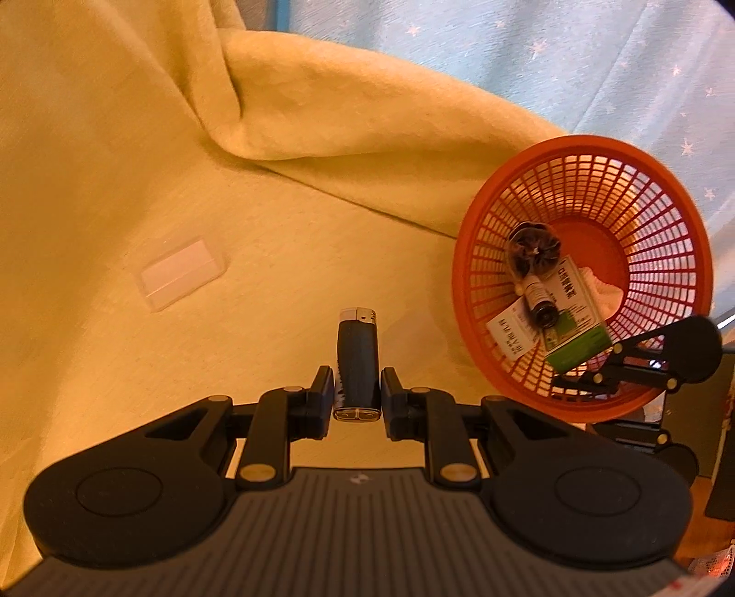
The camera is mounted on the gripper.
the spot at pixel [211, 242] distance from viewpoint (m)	0.339
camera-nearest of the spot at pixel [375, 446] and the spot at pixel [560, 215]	spot at pixel [375, 446]
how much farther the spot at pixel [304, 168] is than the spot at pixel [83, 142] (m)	0.207
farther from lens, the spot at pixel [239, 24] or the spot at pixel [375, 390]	spot at pixel [239, 24]
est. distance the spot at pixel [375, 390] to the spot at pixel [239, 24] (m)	0.450
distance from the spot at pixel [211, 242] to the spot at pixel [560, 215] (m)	0.384
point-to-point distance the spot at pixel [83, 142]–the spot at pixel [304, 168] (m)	0.262
